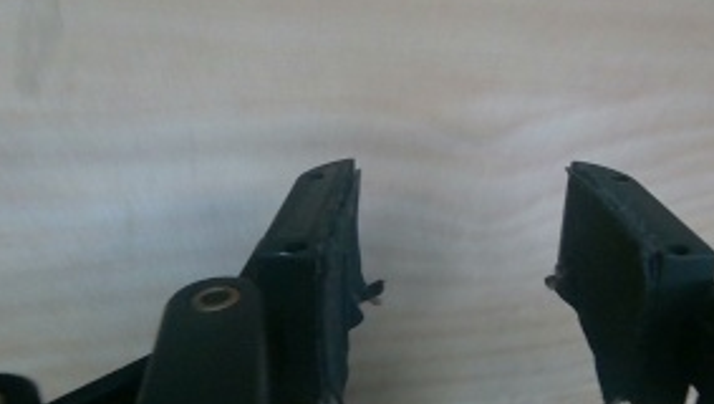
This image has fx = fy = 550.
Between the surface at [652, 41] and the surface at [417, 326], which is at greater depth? surface at [652, 41]
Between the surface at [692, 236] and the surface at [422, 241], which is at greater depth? surface at [422, 241]
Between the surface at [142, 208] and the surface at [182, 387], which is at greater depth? surface at [142, 208]
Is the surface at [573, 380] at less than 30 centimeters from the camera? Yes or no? yes
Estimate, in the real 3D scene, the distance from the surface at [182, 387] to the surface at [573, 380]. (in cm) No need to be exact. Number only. 12
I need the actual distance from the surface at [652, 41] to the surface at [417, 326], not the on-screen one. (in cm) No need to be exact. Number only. 13
